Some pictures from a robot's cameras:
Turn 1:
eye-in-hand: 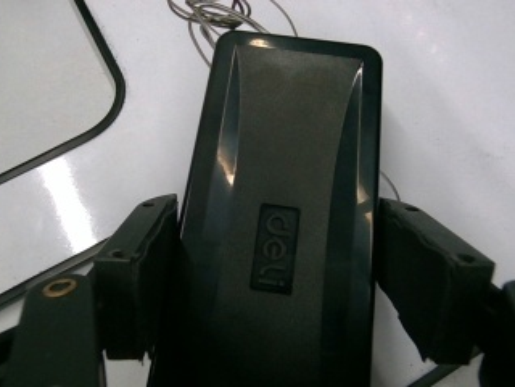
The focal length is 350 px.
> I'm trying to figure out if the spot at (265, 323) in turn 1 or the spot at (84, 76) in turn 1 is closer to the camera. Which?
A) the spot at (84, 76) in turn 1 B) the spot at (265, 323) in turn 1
B
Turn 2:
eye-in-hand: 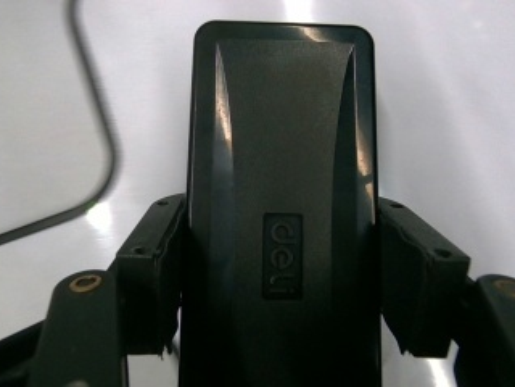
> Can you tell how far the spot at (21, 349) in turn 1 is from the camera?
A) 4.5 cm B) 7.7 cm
A
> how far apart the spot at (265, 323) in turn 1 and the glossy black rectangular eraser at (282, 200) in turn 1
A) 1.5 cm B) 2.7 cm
B
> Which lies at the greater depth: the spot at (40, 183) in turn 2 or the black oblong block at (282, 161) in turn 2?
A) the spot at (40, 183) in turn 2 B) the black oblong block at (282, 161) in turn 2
A
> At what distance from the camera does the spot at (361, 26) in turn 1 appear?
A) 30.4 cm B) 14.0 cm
B
